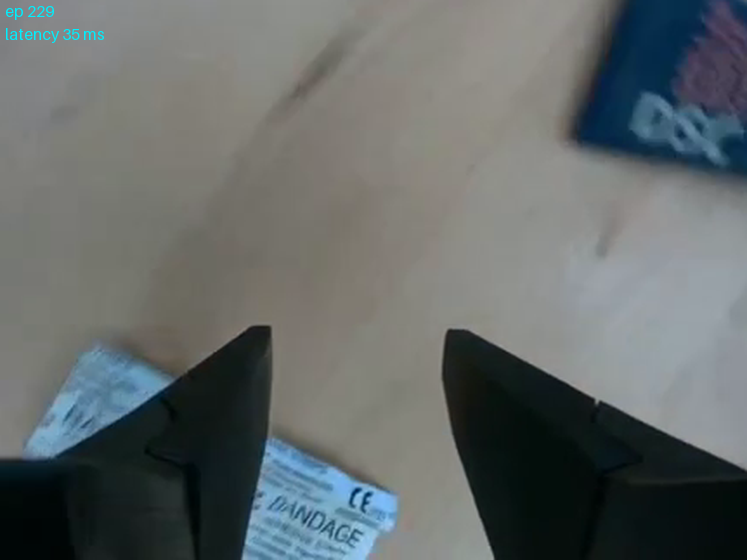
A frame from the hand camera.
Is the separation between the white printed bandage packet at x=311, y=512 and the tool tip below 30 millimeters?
No
